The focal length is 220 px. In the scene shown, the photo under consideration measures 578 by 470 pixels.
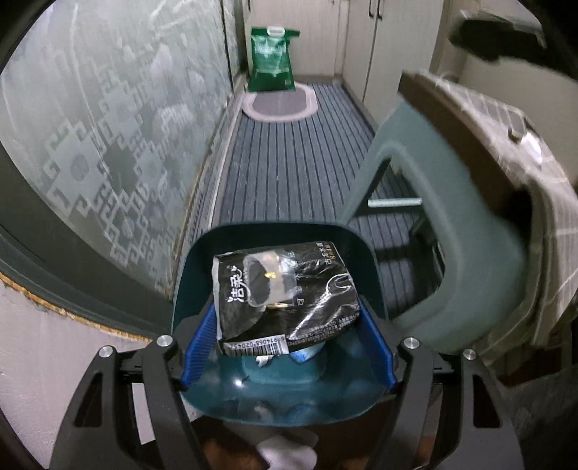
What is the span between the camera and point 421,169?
6.81 inches

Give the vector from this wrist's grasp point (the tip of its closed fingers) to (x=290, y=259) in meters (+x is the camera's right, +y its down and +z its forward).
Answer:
(0.002, -0.024, -0.014)

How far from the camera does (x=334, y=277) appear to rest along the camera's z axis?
11.4 centimetres

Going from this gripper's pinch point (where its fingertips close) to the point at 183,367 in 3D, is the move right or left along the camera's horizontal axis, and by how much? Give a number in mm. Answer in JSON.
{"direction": "left", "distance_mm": 37}

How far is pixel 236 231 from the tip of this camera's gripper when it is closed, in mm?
164

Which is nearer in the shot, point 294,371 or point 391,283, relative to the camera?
point 294,371

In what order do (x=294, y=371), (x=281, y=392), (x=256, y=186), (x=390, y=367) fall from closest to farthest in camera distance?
(x=390, y=367), (x=281, y=392), (x=294, y=371), (x=256, y=186)

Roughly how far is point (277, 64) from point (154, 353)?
4.401 ft

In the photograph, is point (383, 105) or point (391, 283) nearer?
point (391, 283)

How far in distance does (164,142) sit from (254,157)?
0.457m

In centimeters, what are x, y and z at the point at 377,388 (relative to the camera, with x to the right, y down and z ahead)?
(9.5, 15.6, 18.0)

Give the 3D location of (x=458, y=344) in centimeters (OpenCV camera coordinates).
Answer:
(15.2, 9.2, 13.5)

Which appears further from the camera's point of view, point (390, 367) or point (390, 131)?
point (390, 131)

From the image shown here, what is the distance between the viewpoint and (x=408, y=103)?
6.77 inches

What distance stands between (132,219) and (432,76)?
0.407m

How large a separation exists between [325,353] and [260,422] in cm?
30.6

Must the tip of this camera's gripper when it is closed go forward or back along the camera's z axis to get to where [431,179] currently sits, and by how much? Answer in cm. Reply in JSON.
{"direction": "forward", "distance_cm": 3.0}

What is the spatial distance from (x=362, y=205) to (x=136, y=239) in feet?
1.136

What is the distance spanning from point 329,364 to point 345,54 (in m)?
1.491

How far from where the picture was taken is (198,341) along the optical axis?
0.257ft

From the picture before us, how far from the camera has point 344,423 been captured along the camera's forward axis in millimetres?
351

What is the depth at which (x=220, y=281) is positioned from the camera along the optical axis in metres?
0.107

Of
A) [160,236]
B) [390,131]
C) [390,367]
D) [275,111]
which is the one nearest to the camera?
[390,367]

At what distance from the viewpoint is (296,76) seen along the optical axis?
44.25 inches

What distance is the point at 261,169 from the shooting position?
0.727m

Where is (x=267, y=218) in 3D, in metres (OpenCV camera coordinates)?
(-0.053, -0.058, 0.620)

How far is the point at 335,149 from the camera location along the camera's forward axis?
78.5cm
